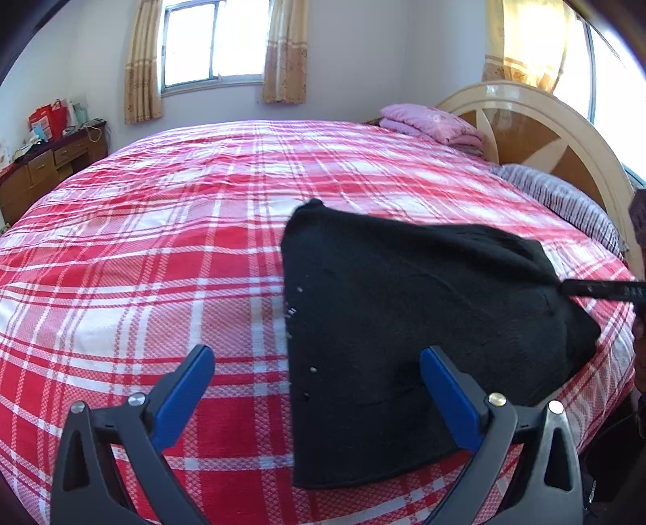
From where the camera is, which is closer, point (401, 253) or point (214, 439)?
point (214, 439)

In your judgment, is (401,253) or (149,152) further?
(149,152)

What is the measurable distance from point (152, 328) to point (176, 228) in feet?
0.43

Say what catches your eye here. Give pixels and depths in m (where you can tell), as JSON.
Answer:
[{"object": "pink folded blanket", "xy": [432, 127], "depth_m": 0.980}, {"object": "wooden dresser", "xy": [45, 166]}, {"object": "wooden headboard", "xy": [537, 129]}, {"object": "striped pillow", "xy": [565, 202]}]

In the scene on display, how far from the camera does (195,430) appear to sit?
9.8 cm

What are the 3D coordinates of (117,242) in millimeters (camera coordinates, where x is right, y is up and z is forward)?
(-215, 36, 203)

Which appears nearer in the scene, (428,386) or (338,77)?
(428,386)

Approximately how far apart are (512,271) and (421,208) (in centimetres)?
18.2

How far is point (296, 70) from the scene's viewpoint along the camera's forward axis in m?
1.53

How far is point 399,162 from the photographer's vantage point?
0.53 metres

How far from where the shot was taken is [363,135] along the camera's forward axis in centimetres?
86.8

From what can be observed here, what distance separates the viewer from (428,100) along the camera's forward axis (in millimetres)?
1480

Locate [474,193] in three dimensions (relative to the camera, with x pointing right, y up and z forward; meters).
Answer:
(0.349, 0.181, 0.440)

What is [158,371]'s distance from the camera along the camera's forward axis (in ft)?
0.38

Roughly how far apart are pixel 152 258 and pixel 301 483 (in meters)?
0.20

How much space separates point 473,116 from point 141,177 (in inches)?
67.01

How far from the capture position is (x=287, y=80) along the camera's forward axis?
5.141 ft

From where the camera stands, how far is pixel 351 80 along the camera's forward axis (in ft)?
5.64
